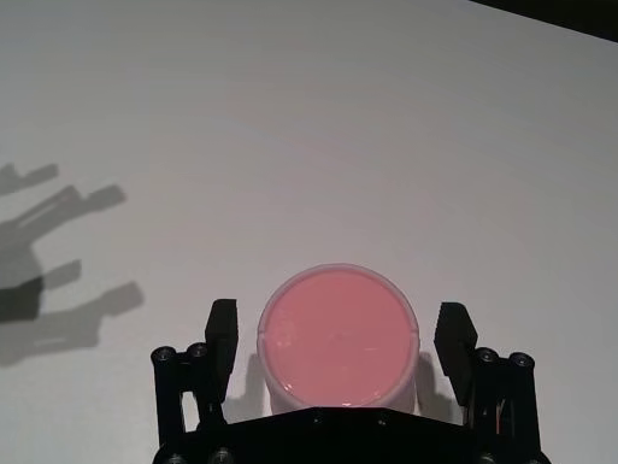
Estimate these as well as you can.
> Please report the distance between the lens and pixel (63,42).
Depth: 0.374m.
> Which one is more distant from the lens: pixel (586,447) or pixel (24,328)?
I think pixel (24,328).
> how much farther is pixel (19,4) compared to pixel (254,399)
Roughly 0.178m farther from the camera.
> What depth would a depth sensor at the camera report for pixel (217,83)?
I'd estimate 0.338m.
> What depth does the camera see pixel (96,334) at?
Roughly 0.248m.
